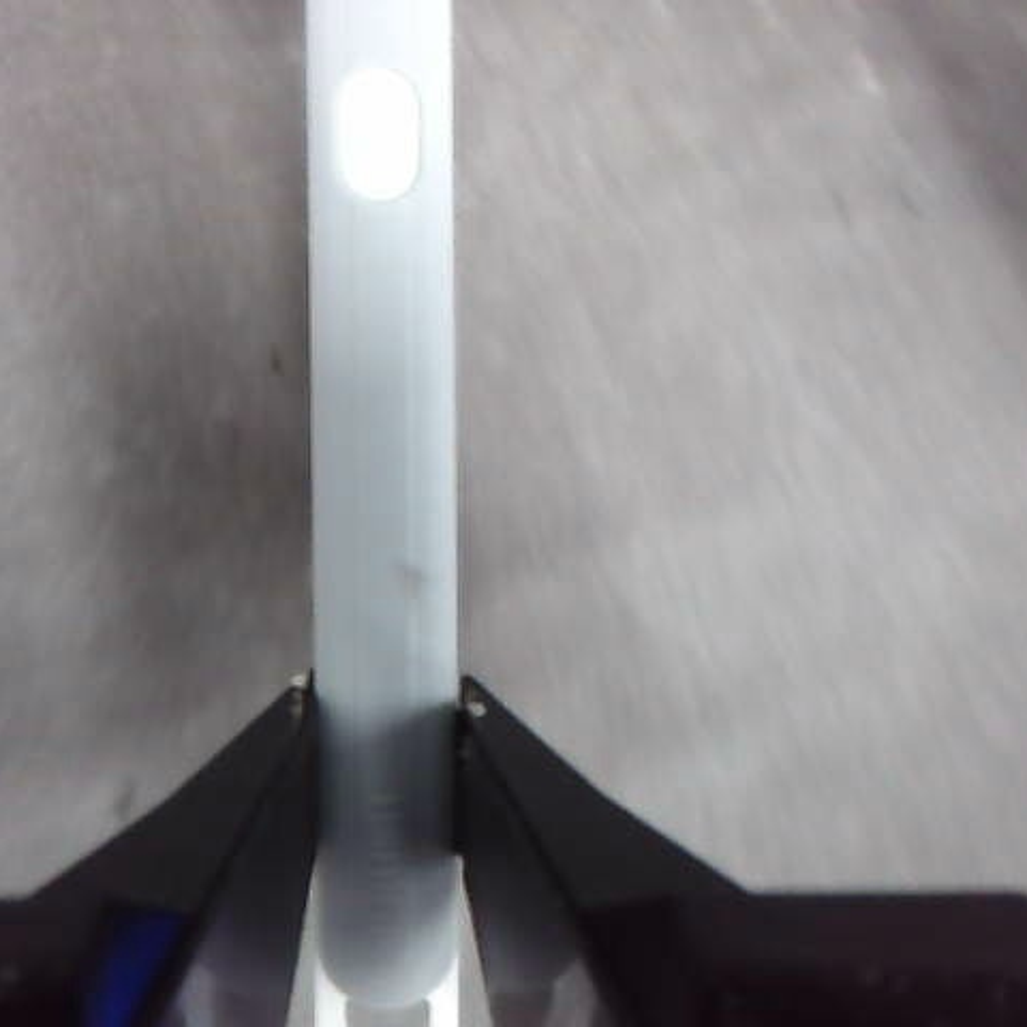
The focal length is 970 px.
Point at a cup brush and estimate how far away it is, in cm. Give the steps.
Location: (379, 428)
Edges: (312, 512), (456, 511)
Size in pixels = √((456 − 312)² + (512 − 511)²) = 144 px
Real size ≈ 1.7 cm
Distance from the camera = focal length × real size / size in pixels = 970 × 1.7 / 144 = 11.5 cm
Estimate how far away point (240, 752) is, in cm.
10.7
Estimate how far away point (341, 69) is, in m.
0.11
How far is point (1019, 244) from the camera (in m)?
0.32
